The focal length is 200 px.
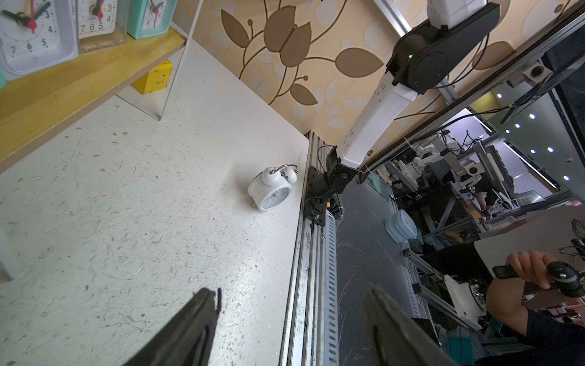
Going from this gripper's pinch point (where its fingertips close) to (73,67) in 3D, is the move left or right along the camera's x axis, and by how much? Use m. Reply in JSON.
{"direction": "left", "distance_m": 0.187}

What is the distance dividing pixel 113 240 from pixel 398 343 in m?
0.328

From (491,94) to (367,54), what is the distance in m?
0.431

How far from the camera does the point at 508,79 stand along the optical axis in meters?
0.598

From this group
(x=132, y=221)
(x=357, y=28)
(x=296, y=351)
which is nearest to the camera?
(x=132, y=221)

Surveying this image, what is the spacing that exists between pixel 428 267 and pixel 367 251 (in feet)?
1.230

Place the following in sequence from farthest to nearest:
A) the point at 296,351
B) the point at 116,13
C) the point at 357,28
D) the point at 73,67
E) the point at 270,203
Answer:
the point at 357,28
the point at 270,203
the point at 296,351
the point at 116,13
the point at 73,67

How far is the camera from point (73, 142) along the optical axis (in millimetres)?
288

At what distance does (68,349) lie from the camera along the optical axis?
0.652ft

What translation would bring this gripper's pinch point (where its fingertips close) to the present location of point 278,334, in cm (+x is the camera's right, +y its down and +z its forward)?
(-2.1, 18.3, 24.0)

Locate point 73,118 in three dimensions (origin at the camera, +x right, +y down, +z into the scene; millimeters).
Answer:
(-172, -47, 160)

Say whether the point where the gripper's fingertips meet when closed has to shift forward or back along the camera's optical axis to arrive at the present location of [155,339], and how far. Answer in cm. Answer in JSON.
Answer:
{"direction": "back", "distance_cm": 3.2}

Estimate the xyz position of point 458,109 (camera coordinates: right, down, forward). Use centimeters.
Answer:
(54.5, -22.4, 66.3)

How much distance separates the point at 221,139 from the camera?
0.476m

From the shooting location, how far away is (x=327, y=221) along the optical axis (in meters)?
0.577

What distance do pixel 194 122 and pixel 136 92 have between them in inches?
4.28

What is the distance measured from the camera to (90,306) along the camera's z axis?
0.221m

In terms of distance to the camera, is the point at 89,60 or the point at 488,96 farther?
the point at 488,96

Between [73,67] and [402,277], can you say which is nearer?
[73,67]

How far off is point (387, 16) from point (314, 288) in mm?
674

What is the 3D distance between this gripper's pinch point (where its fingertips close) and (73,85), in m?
0.230

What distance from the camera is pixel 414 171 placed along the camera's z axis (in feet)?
4.419

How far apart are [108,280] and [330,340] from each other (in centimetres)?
36.6

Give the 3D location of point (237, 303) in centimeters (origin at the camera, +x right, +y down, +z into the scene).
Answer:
(-8.4, 17.7, 31.8)

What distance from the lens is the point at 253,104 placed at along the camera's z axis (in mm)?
639

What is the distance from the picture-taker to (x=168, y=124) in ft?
1.318

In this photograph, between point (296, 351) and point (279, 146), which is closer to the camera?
point (296, 351)
